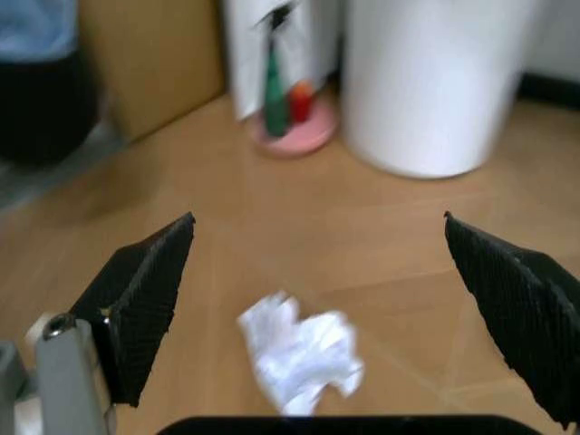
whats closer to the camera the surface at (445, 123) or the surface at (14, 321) surface at (14, 321)
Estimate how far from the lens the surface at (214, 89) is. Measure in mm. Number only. 922
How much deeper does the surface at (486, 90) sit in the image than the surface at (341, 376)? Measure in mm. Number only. 202
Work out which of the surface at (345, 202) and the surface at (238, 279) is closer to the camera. surface at (238, 279)
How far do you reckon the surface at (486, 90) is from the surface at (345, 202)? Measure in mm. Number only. 308
